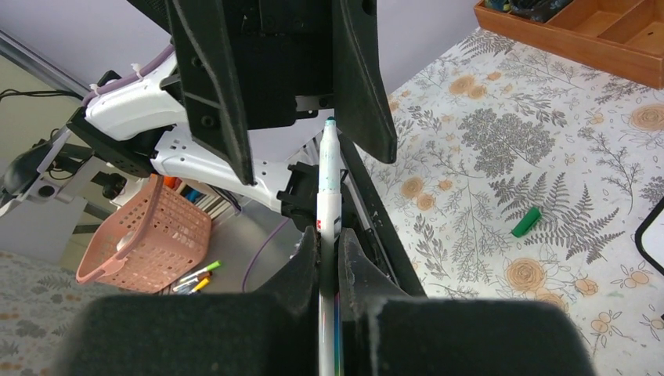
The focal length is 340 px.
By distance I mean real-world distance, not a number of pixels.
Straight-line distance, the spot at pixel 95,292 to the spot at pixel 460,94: 224 cm.
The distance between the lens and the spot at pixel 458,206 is 48 cm.
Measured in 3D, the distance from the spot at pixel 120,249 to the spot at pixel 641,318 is 83 cm.
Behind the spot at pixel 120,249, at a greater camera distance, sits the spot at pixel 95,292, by 124 cm.
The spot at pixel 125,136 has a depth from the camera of 44 cm.
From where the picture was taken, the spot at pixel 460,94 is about 60 cm away.
